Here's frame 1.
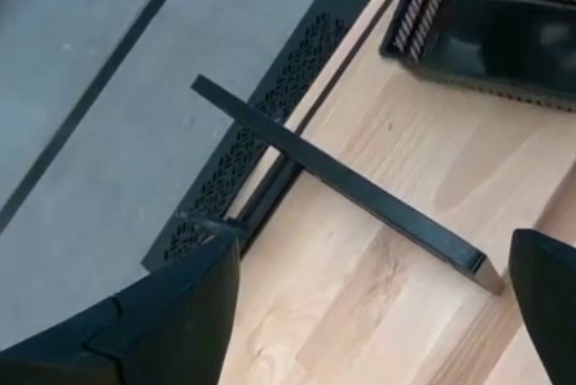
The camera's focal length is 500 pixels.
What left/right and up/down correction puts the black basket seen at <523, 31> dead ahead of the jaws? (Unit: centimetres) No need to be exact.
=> Right: 15 centimeters / up: 2 centimeters.
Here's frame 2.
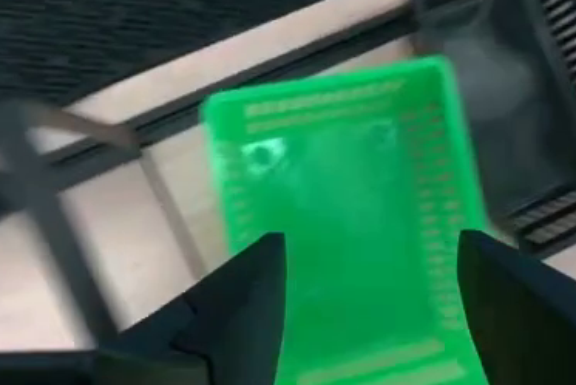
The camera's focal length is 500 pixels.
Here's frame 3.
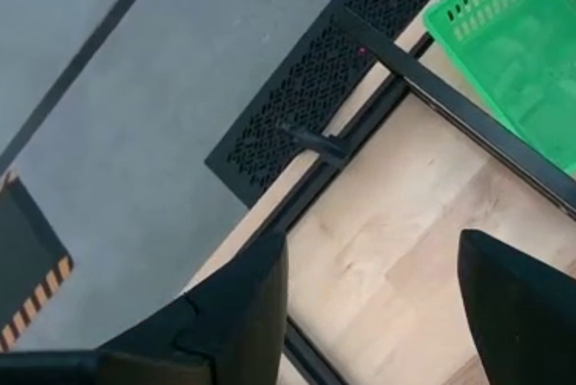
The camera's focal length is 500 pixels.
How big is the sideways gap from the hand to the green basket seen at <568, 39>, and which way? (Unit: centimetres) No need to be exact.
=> Right: 18 centimeters.
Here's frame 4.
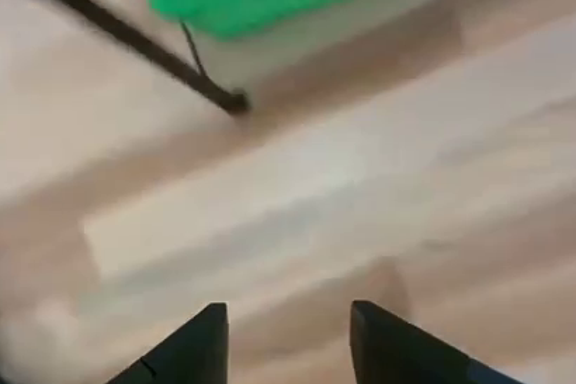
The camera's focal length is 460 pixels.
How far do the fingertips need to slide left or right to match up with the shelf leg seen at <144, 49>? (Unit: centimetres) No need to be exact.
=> Left: 5 centimeters.
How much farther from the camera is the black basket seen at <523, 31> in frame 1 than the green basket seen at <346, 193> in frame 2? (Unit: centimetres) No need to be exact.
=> 12 centimeters.
